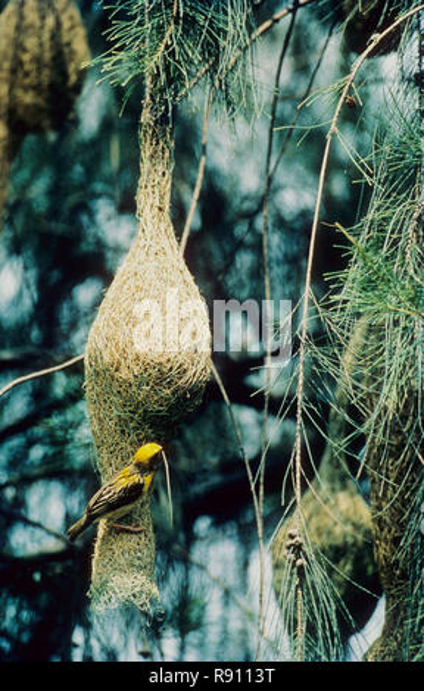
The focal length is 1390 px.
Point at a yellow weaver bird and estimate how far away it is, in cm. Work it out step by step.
Pixel: (121, 491)
Opposite edges: (72, 541), (161, 447)
Span in pixels = √((161 − 72)² + (541 − 447)²) = 129 px
Real span ≈ 14.3 cm
Depth = focal length × real span / span in pixels = 1390 × 14.3 / 129 = 154.1 cm
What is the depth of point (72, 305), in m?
1.80
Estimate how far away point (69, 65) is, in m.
1.83
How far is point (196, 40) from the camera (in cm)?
164.3
